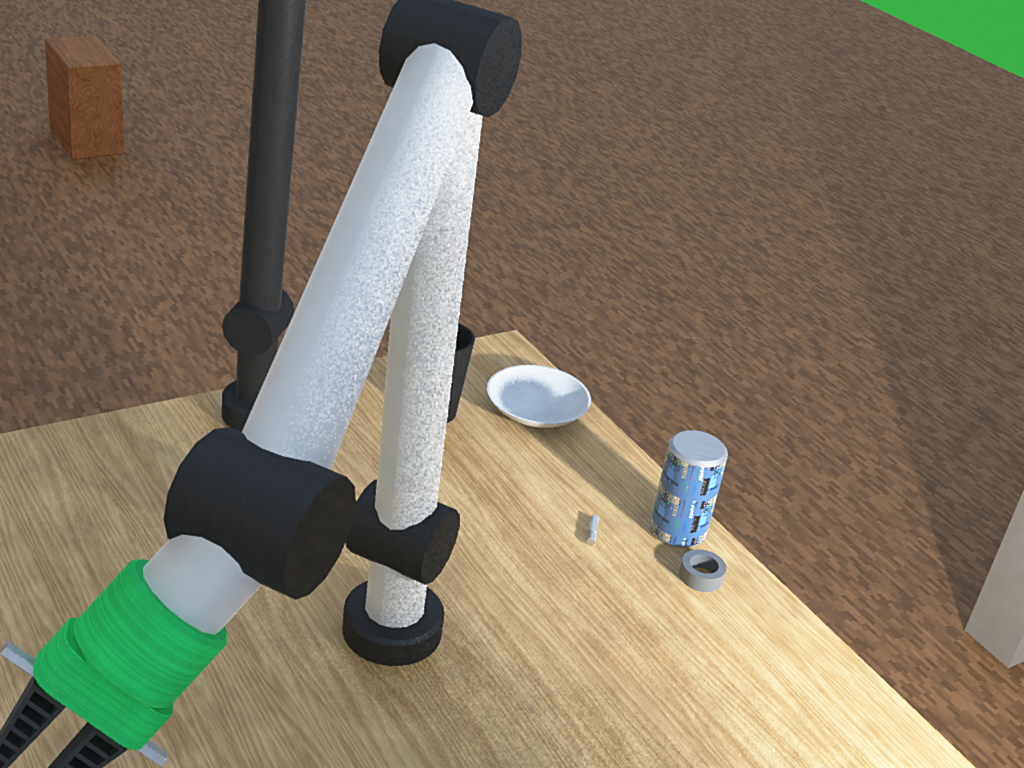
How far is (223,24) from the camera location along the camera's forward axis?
5.346m

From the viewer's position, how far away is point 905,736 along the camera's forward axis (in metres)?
1.333

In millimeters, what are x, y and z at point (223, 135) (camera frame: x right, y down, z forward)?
(-951, -819, 4468)

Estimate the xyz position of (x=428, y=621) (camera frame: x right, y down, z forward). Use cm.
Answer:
(-8.2, 23.3, 133.1)

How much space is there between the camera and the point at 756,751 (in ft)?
4.236

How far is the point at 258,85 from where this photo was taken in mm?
1391

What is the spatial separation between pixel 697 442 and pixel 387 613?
16.05 inches

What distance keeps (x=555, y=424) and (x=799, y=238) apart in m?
2.900

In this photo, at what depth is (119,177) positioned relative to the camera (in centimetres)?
411.4

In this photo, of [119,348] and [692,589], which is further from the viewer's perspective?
[119,348]

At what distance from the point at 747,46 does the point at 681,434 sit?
15.758ft

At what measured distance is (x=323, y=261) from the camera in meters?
0.877

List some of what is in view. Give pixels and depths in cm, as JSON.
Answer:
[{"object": "can", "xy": [688, 488], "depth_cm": 148.5}]

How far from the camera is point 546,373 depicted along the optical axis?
5.796 feet

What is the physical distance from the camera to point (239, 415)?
159.2 cm

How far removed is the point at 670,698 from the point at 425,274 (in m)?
0.515

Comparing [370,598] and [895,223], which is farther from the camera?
[895,223]

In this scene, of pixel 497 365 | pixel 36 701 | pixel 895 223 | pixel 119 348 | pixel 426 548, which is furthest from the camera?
pixel 895 223
